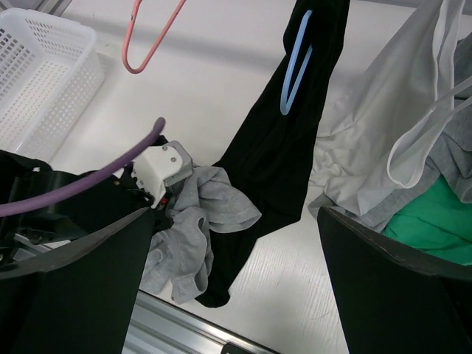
If the grey garment at (209,204) were picked up and set down at the white garment at (379,132), it would have traveled across the image to the right.
Vertical direction in the photo, the white garment at (379,132) to the grey garment at (209,204): down.
Increasing the gripper's distance from the black cloth at (268,158) requires a lateral move to the left.
